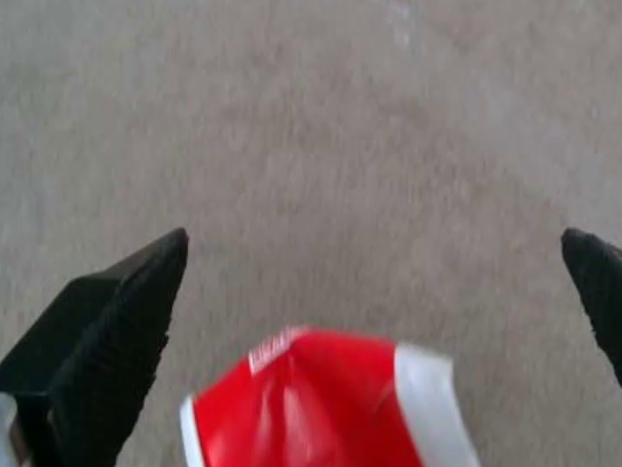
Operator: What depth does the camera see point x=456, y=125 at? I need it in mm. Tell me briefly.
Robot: The camera is separated from point x=456, y=125 by 258 millimetres.
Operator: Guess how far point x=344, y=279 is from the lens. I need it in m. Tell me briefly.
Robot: The z-distance from the camera to point x=344, y=279 is 0.22 metres.
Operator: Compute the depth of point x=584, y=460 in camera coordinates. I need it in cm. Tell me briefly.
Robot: Point x=584, y=460 is at a depth of 19 centimetres.
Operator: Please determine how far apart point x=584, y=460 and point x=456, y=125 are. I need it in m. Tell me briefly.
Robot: The real-world distance between point x=584, y=460 and point x=456, y=125 is approximately 0.15 metres.
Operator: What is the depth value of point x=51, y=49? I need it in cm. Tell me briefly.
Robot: From where the picture was taken, point x=51, y=49 is about 27 centimetres away.
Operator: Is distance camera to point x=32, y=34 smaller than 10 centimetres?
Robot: nope
